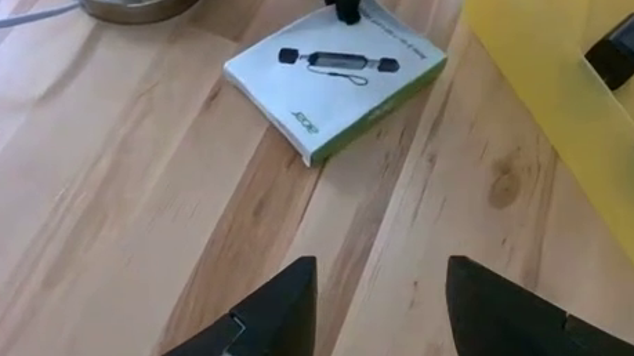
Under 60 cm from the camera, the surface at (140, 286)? Yes.
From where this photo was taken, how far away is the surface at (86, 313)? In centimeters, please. 25.2 cm.
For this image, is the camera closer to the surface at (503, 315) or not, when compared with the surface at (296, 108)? Yes.
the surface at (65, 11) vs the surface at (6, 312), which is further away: The surface at (65, 11).
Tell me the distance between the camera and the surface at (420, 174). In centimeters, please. 28.7 cm.
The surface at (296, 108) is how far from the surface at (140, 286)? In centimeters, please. 13.8 cm.
